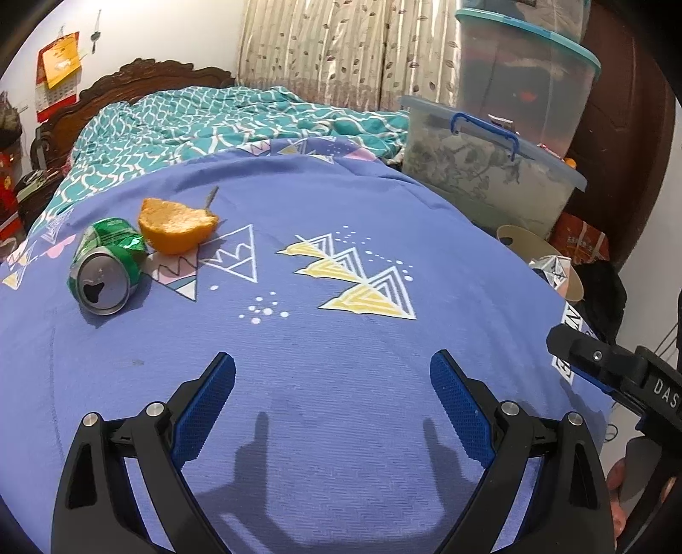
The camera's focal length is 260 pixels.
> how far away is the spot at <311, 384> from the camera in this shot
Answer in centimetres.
15.9
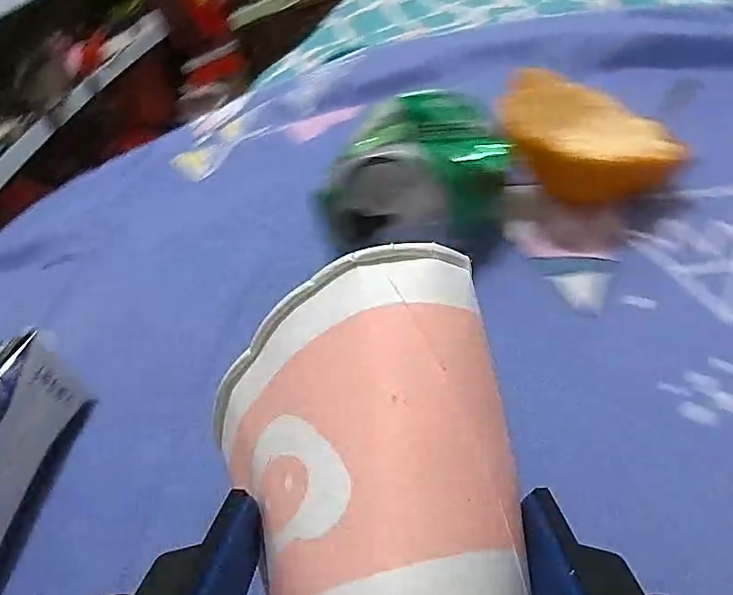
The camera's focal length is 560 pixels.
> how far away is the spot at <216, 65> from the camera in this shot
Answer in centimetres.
189.3
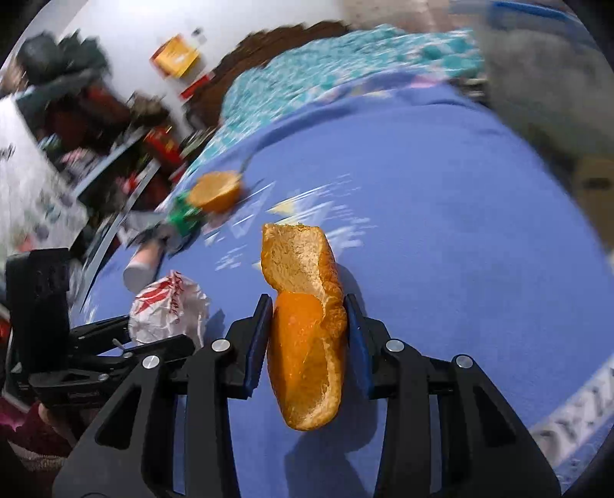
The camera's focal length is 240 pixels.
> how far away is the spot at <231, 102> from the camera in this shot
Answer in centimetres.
160.4
